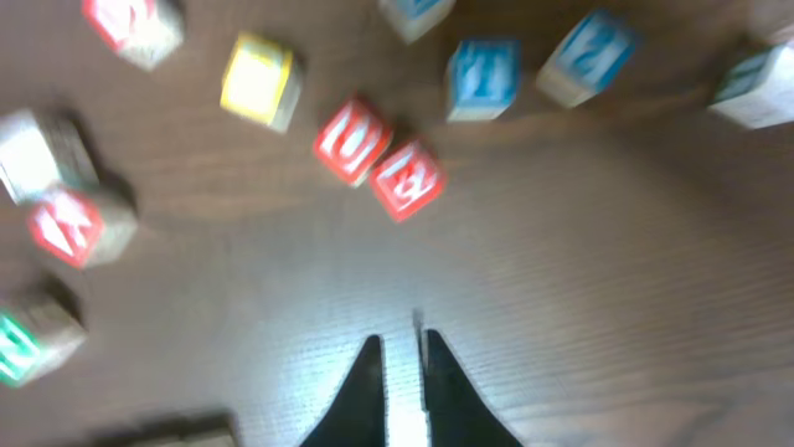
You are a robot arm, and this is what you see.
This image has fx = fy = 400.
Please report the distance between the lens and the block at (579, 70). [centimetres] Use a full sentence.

Seen from the camera, the block at (579, 70) lies at a depth of 21.1 cm.

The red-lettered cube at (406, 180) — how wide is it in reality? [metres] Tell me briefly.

The width of the red-lettered cube at (406, 180) is 0.035 m.

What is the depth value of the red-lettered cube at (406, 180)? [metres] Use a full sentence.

Seen from the camera, the red-lettered cube at (406, 180) lies at a depth of 0.213 m.

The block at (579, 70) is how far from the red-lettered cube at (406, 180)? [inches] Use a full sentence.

Taking depth into account, the red-lettered cube at (406, 180) and the block at (579, 70) are 4.3 in apart.

